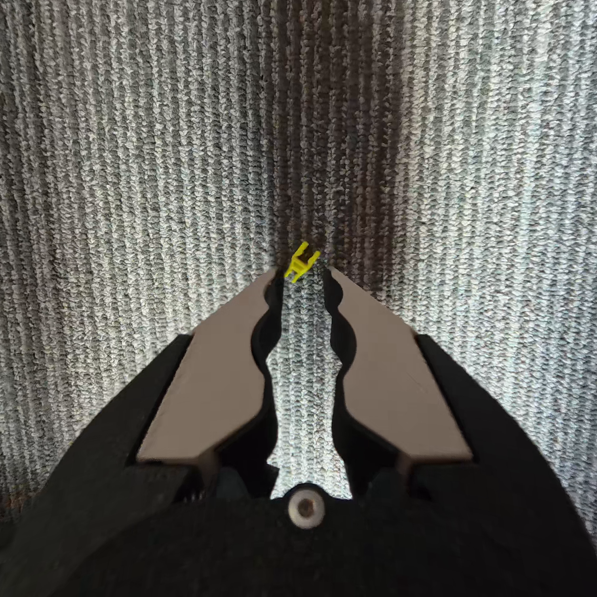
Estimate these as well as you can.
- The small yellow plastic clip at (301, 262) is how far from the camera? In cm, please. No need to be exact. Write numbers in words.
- Fifteen centimetres.
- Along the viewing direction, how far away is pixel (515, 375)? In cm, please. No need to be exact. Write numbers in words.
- Fifteen centimetres.
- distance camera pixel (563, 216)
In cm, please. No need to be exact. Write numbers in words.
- Fourteen centimetres.
